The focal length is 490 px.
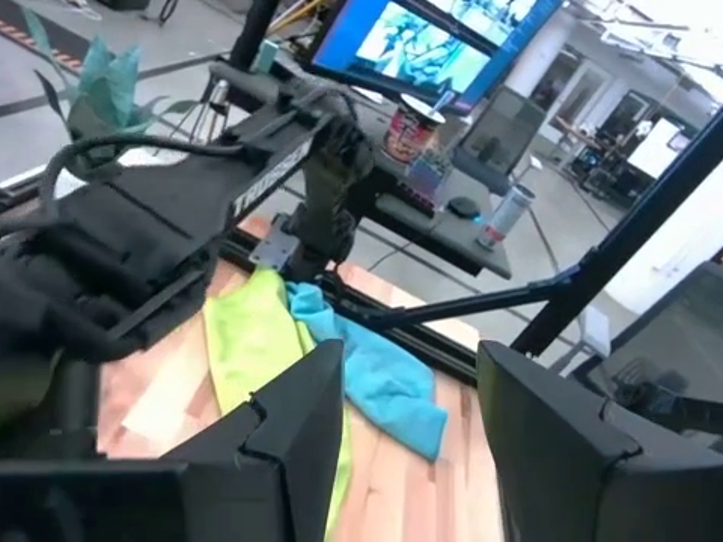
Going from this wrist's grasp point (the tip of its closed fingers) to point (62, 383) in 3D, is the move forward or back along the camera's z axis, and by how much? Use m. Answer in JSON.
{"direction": "forward", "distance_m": 0.105}

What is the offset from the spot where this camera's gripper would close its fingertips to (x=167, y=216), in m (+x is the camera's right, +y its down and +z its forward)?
(-0.109, -0.048, 0.137)

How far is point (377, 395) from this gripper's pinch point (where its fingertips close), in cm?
55.7

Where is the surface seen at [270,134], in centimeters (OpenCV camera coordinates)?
(-6.1, -9.2, 33.0)

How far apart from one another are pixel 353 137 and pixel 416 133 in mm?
675

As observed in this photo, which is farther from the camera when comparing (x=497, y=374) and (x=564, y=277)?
(x=564, y=277)

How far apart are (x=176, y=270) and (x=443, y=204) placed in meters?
1.08

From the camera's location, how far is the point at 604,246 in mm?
658

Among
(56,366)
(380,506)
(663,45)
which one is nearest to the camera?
(56,366)

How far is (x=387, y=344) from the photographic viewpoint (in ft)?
2.41

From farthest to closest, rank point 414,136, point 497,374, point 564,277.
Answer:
1. point 414,136
2. point 564,277
3. point 497,374

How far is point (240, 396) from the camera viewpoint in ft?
1.80

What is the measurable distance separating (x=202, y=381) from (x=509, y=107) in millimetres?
3311

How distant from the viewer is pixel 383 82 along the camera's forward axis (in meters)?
1.09

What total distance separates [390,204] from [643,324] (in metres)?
1.13

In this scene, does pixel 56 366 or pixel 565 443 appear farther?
pixel 56 366

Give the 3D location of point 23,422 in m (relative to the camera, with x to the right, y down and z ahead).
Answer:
(-0.141, 0.063, 0.202)

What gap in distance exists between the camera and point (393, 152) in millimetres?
1093

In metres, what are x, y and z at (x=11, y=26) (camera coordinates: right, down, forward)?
(-2.210, -1.546, 3.090)

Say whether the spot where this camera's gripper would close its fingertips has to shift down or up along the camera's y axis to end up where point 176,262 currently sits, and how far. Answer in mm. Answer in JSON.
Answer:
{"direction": "up", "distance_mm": 24}

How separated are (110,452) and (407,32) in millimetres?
931

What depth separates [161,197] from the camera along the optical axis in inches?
10.01

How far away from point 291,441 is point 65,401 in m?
0.20

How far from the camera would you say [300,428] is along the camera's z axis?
2.60 inches

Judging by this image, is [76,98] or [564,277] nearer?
[76,98]

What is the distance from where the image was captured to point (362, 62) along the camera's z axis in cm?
99.9

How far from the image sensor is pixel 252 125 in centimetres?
33.6
